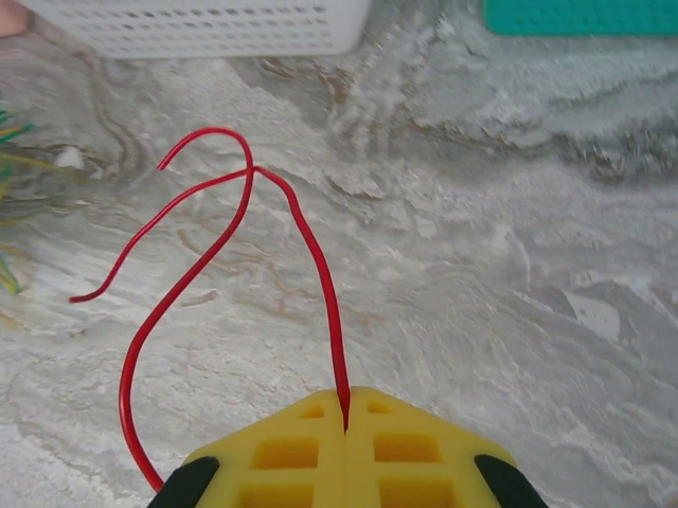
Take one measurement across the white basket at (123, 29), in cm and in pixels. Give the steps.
Actual size ≈ 19.3 cm
Opposite edges: (65, 29), (361, 29)
Size in pixels = 361 - 65 = 296 px
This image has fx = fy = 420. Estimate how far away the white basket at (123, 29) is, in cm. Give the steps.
Depth = focal length * actual size / size in pixels = 420 * 19.3 / 296 = 27.4 cm
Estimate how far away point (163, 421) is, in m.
0.24
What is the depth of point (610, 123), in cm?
26.9
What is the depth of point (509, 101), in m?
0.28
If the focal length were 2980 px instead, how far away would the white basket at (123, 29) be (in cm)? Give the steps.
Depth = focal length * actual size / size in pixels = 2980 * 19.3 / 296 = 194.3 cm
